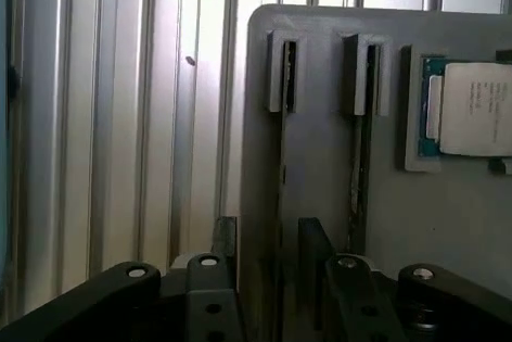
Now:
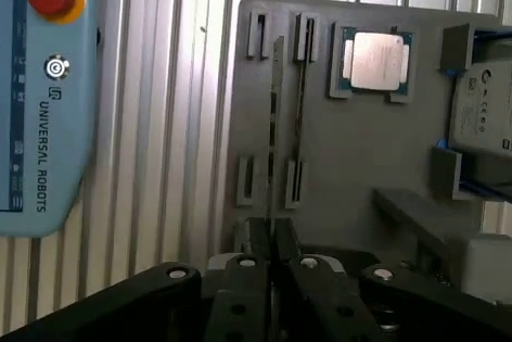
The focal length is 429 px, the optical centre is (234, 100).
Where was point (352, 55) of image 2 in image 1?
[440, 102]
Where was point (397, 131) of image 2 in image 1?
[510, 218]
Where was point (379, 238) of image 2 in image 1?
out of view
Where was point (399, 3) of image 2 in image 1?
[503, 10]
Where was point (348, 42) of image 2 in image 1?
[434, 80]
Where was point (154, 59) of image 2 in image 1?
[113, 112]
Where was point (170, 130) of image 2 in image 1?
[144, 226]
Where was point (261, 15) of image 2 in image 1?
[290, 42]
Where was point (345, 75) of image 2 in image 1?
[430, 134]
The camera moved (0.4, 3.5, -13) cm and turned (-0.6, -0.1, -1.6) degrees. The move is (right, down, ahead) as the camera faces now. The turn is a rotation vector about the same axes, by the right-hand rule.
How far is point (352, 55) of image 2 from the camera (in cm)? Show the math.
Match in image 1: (440, 102)
Lens distortion: small
Without the rotation = (440, 102) rotated by (0.6, 0.1, 1.6) degrees = (441, 103)
Parallax in x = 441 - 352 = 89 px
Pixels from centre = 441 - 234 = 207 px
Depth = (focal length * move right - pixels from centre * move ahead) / parallax = (429 * 0.4 - 207 * (-13)) / 89 = (171.6 - (-2691)) / 89 = 2862.6 / 89 = 32.2 cm
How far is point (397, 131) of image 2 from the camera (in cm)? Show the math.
Match in image 1: (510, 218)
Lens distortion: small
Without the rotation = (510, 218) rotated by (0.6, 0.1, 1.6) degrees = (507, 221)
Parallax in x = 507 - 397 = 110 px
Pixels from centre = 507 - 234 = 273 px
Depth = (focal length * move right - pixels from centre * move ahead) / parallax = (429 * 0.4 - 273 * (-13)) / 110 = (171.6 - (-3549)) / 110 = 3720.6 / 110 = 33.8 cm
